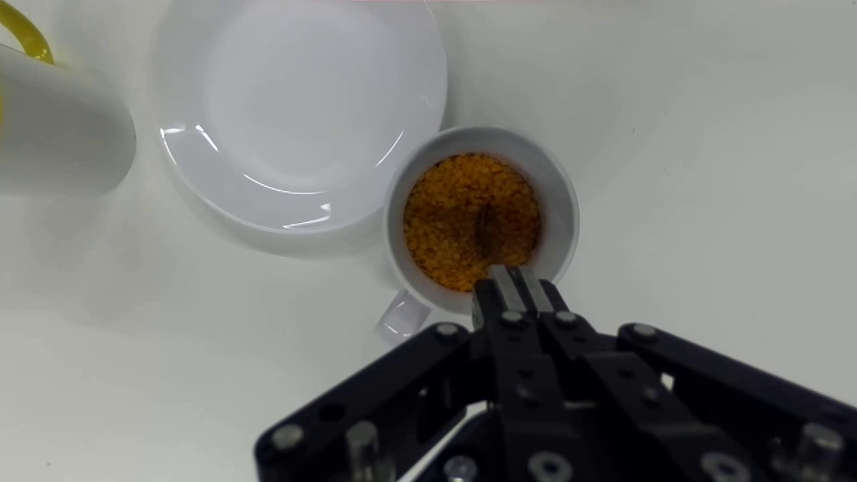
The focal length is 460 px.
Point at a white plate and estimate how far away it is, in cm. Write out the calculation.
Position in the image: (300, 100)
Edges: (157, 118), (442, 118)
Apparent size = 442 − 157 = 285 px
True size ≈ 18.4 cm
Distance = focal length × true size ÷ apparent size = 460 × 18.4 ÷ 285 = 29.7 cm
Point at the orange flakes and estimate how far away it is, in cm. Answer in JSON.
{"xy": [456, 194], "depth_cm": 20.9}
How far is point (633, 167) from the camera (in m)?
0.298
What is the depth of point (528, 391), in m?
0.086
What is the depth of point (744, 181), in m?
0.296
